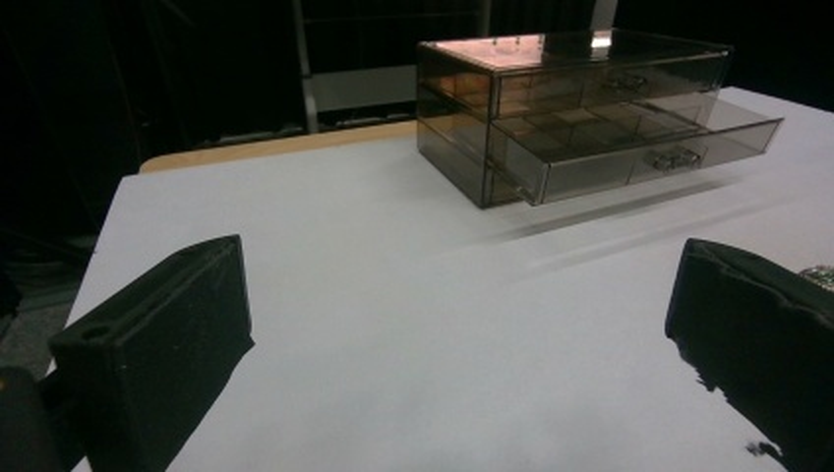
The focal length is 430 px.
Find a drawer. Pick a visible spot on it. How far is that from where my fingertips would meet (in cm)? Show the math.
Where the fingertips would meet: at (455, 260), depth ≈ 11.2 cm
Drawer: at (571, 142), depth ≈ 34.5 cm
Ahead = object depth - fingertip depth = 34.5 - 11.2 = 23.3 cm
Right of the fingertips ≈ 11.6 cm
Down from the fingertips ≈ -8.2 cm
Total distance = sqrt(ahead^2 + right^2 + down^2) = sqrt(23.3^2 + 11.6^2 + (-8.2)^2) = 27.3 cm
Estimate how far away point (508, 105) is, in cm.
30.4
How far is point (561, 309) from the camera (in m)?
0.247
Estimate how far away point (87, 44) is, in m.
1.015
